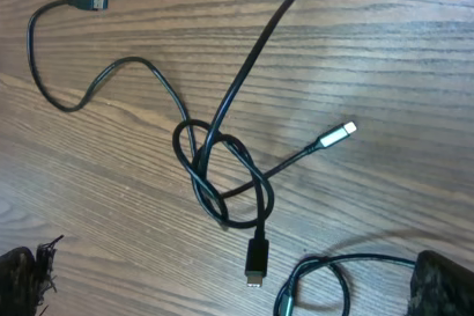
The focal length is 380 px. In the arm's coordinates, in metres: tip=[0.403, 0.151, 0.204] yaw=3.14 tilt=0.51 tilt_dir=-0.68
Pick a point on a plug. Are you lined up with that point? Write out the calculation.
Plug: at (89, 1)
Where the gripper would land: (342, 147)
Gap right in the image: about -0.247 m
Gap up in the image: about 0.128 m
Image right, in the arm's axes = (cos(yaw), sin(yaw)) = (cos(3.14), sin(3.14)) = (-1.000, 0.002)
Image up, in the arm's axes = (-sin(yaw), cos(yaw)) = (-0.002, -1.000)
Move = gap right * image right + gap up * image up = -0.247 * (-1.000, 0.002) + 0.128 * (-0.002, -1.000) = (0.247, -0.128) m
Goal = tip + move = (0.403, 0.151) + (0.247, -0.128) = (0.650, 0.023) m
Distance to move = sqrt(0.247^2 + (-0.128)^2) = 0.278 m
Lined up (within 0.02 m)? 0.278 >= 0.02, so no
